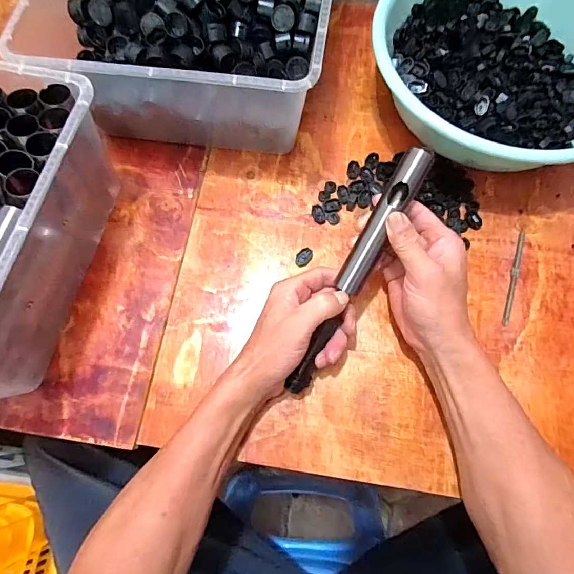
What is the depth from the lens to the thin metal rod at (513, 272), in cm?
43.0
